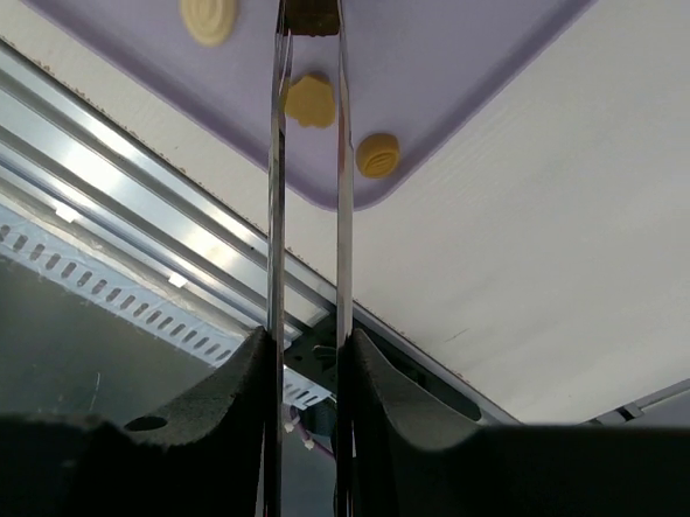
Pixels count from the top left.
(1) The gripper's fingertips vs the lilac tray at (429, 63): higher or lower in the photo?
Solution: lower
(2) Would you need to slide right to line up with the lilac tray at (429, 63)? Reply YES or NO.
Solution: YES
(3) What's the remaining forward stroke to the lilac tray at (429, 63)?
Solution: 14.7cm
